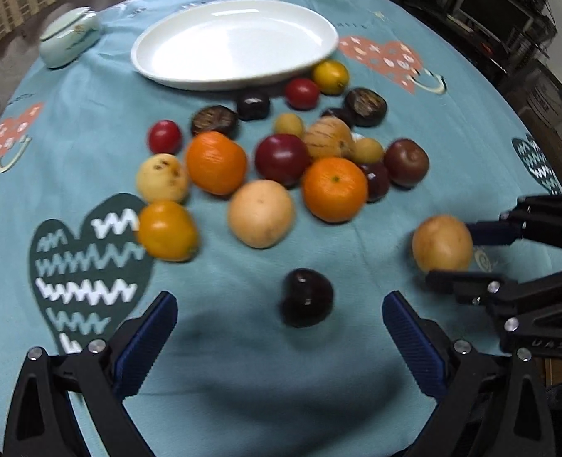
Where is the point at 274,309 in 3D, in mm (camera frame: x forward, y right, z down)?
(154, -4, 50)

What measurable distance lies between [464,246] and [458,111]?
24.8 centimetres

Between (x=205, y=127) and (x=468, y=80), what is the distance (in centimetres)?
43.3

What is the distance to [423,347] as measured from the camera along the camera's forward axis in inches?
2.82

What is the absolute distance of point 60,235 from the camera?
0.157 metres

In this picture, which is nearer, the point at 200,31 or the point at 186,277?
the point at 186,277

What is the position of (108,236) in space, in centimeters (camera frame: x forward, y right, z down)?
(16.2, -13.1, 0.7)

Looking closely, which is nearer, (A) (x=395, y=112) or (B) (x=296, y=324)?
(B) (x=296, y=324)

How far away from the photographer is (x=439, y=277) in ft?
0.428

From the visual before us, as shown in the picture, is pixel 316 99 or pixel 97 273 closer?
pixel 97 273

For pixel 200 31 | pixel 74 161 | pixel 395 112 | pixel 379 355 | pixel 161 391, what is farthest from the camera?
pixel 200 31

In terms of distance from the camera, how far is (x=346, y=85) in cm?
22.0

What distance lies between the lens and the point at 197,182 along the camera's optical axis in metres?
0.162

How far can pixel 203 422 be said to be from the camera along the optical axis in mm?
120

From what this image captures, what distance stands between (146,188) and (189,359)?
0.114 metres

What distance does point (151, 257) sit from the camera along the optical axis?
160mm

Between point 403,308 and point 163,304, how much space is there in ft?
0.325

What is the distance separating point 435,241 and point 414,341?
0.256 feet

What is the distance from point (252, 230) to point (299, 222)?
0.040m

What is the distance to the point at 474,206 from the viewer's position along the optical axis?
20.0 centimetres

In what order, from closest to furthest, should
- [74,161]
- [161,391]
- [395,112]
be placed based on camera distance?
[161,391], [74,161], [395,112]

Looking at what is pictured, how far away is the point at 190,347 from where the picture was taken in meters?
0.140

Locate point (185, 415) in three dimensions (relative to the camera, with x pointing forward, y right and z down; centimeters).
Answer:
(12.1, -5.9, 11.8)
